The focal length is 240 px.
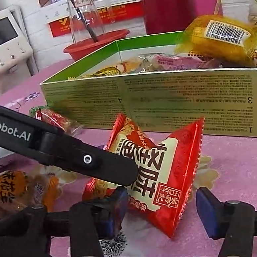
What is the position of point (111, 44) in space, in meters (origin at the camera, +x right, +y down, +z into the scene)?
(-0.036, -0.158, 0.450)

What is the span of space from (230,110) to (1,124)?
0.602 feet

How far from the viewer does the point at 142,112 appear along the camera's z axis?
0.855ft

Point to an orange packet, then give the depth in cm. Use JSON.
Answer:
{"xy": [10, 190], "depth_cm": 18.9}

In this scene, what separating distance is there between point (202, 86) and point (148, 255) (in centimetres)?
14.6

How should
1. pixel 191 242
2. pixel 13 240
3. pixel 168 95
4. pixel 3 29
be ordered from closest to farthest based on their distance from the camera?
pixel 13 240
pixel 191 242
pixel 168 95
pixel 3 29

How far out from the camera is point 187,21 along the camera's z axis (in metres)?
0.542

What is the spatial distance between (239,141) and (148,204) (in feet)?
0.372

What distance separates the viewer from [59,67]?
2.518 ft

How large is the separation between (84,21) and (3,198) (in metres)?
0.549

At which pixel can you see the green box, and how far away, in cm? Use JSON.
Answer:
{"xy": [162, 104], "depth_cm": 24.1}

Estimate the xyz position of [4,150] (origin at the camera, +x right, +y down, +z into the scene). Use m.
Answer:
(-0.155, 0.027, 0.278)

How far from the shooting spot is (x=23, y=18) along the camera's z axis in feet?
2.706

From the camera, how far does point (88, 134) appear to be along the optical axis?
30.9 centimetres

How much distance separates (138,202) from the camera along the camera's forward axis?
16.1cm

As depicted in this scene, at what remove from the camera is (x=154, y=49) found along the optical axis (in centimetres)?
43.0

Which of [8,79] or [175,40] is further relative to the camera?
[8,79]

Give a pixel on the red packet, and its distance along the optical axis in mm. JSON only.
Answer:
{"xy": [162, 167], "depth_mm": 149}

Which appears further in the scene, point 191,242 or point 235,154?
point 235,154

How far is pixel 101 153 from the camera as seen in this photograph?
137 millimetres

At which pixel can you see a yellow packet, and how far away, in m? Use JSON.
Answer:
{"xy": [224, 38], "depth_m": 0.241}
